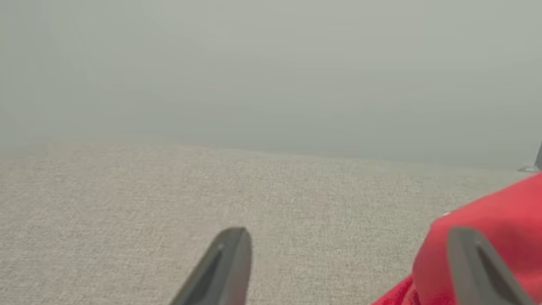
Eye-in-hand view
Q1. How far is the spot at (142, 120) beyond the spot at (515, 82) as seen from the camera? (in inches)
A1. 4.2 inches

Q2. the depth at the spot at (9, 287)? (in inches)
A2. 11.5 inches

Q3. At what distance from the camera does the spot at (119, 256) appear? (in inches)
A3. 12.3 inches

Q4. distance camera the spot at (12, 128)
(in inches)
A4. 32.4 inches

